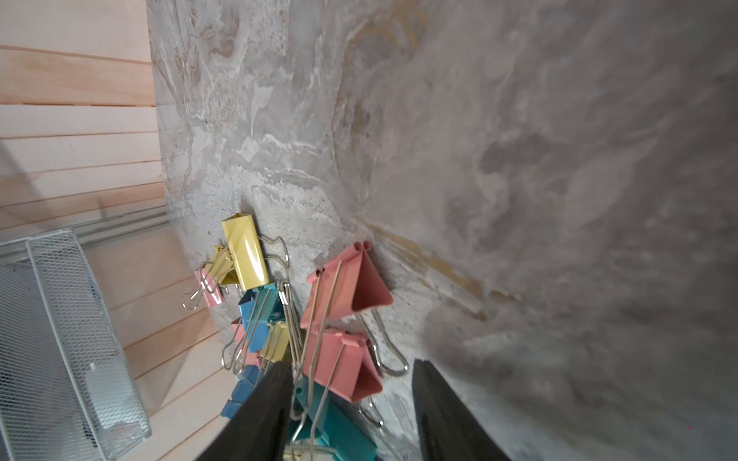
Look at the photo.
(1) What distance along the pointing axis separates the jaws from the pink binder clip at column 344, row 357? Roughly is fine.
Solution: 1 in
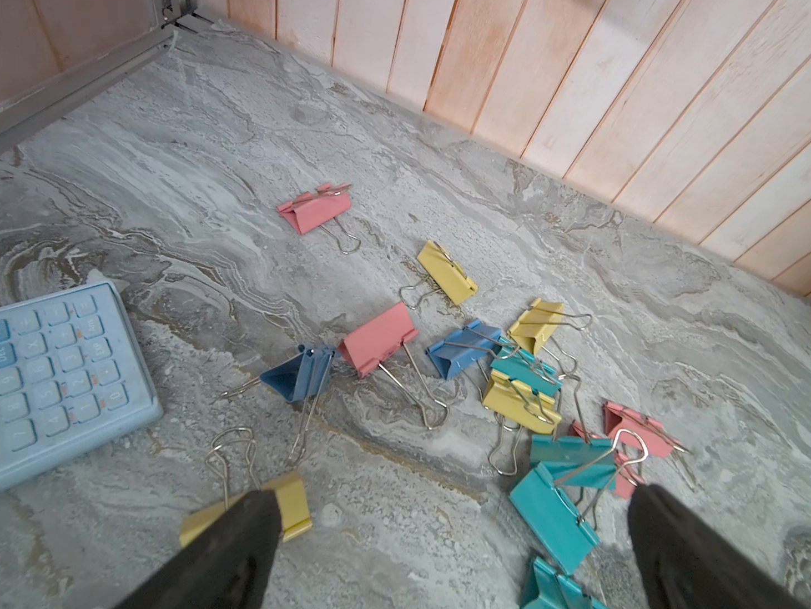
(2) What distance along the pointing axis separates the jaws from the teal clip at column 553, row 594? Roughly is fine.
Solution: 2 in
